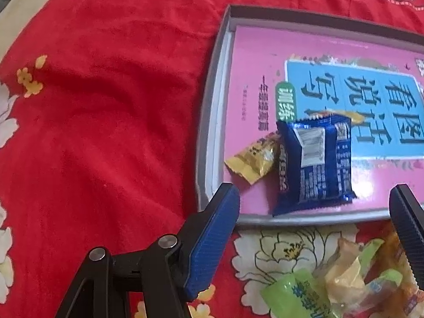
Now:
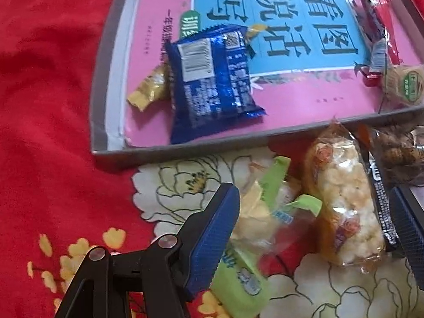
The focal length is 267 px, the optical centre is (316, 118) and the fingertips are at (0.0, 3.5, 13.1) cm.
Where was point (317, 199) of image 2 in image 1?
[399, 273]
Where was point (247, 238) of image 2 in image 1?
[346, 302]
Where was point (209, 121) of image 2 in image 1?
[311, 201]
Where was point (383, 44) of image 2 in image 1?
out of view
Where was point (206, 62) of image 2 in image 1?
[319, 150]
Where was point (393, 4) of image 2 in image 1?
out of view
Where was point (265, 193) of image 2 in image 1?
[361, 267]
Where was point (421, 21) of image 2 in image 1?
out of view
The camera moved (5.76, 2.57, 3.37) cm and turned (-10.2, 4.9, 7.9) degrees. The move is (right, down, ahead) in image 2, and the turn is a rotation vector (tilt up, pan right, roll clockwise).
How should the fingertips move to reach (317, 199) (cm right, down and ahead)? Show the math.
Match in image 1: (399, 273)
Lens distortion: too large to triangulate
Depth ≈ 14.9 cm
Right of the camera ≈ 0.0 cm
Down from the camera ≈ 4.7 cm
Offset = (right, down, depth) - fingertips = (0.0, 4.7, 14.9) - (0.0, 3.5, 13.1) = (0.0, 1.2, 1.8) cm
Would closing now pinch that exact spot? maybe
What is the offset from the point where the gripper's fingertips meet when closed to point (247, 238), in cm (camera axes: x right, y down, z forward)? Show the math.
Match in image 1: (346, 302)
Lens distortion: too large to triangulate
Depth ≈ 12.9 cm
Right of the camera ≈ -3.7 cm
Down from the camera ≈ 6.4 cm
Offset = (right, down, depth) - fingertips = (-3.7, 6.4, 12.9) - (0.0, 3.5, 13.1) = (-3.7, 2.9, -0.2) cm
Would closing now pinch that exact spot? no
